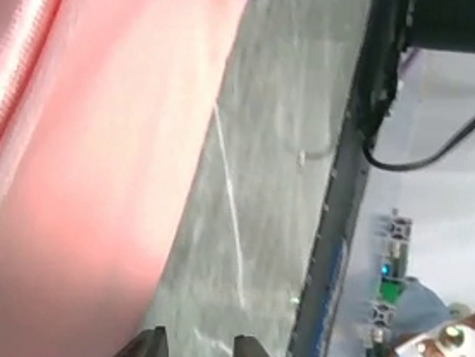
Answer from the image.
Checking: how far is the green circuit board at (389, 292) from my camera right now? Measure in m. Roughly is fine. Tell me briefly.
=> 0.95 m from the camera.
